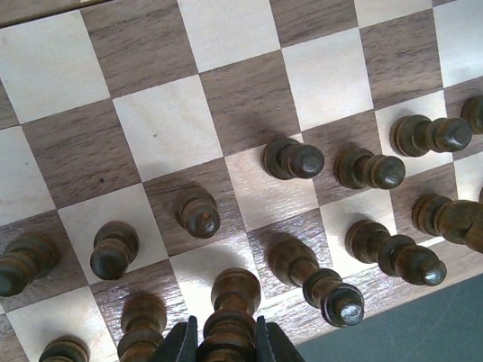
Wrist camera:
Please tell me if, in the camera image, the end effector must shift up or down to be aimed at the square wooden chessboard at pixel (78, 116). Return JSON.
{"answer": "up"}

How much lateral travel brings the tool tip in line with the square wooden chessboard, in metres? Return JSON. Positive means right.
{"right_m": -0.050}

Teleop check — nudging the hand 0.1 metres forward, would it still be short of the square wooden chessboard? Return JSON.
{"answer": false}

